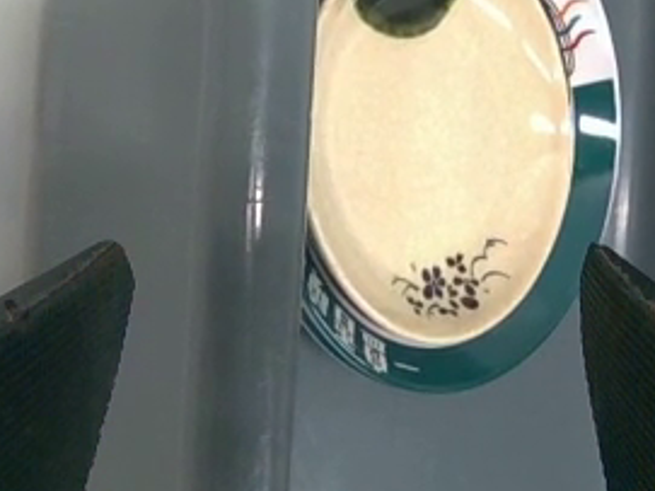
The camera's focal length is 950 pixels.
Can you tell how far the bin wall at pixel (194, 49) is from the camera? 17.8cm
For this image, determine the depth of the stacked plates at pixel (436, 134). 34.8cm
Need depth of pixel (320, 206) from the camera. 30.6cm
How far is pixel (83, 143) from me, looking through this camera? 24.3cm
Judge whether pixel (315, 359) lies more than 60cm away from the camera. no
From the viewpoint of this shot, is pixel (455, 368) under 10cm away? no
